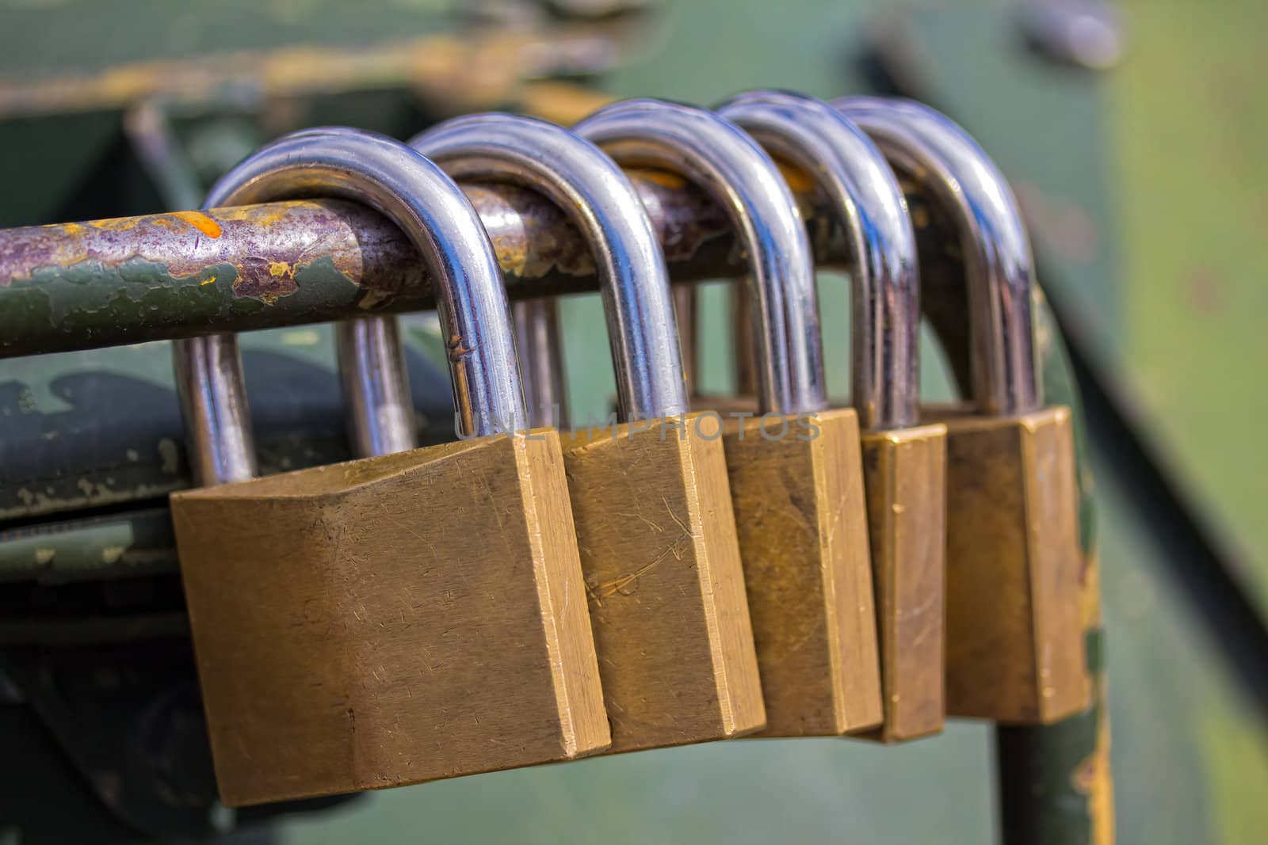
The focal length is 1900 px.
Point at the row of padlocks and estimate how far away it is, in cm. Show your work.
Location: (648, 498)
Edges: (185, 574), (1041, 390)
Size in the image = √((1041 − 185)² + (574 − 390)²) = 876 px
True size ≈ 11.9 cm
Depth = focal length × true size / size in the image = 1900 × 11.9 / 876 = 25.8 cm
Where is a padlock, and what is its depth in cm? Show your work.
Location: (384, 540)
Edges: (364, 135), (395, 783)
Size in the image = √((395 − 364)² + (783 − 135)²) = 649 px
True size ≈ 8.5 cm
Depth = focal length × true size / size in the image = 1900 × 8.5 / 649 = 24.9 cm
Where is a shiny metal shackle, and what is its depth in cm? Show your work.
Location: (439, 249)
Edges: (185, 412), (475, 209)
Size in the image = √((475 − 185)² + (412 − 209)²) = 354 px
True size ≈ 4.6 cm
Depth = focal length × true size / size in the image = 1900 × 4.6 / 354 = 24.7 cm
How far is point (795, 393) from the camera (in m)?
0.264
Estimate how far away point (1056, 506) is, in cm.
28.5
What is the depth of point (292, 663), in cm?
25.5
